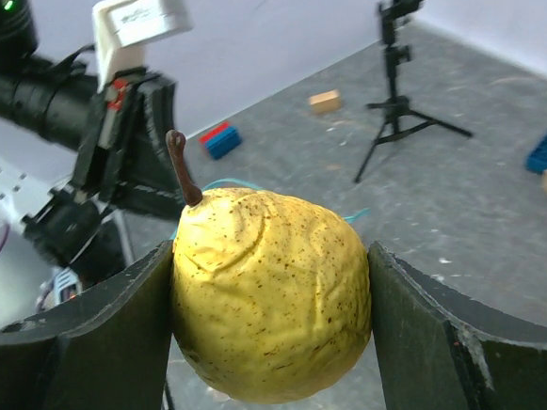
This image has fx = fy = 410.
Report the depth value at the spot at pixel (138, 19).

The spot at pixel (138, 19) lies at roughly 255mm from the camera.

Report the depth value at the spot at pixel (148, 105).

The spot at pixel (148, 105) lies at roughly 278mm from the camera.

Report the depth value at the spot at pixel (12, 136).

The spot at pixel (12, 136) lies at roughly 749mm from the camera.

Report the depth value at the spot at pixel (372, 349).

The spot at pixel (372, 349) lies at roughly 431mm from the camera.

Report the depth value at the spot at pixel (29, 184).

The spot at pixel (29, 184) lies at roughly 506mm from the camera.

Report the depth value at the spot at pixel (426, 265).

The spot at pixel (426, 265) lies at roughly 481mm from the camera.

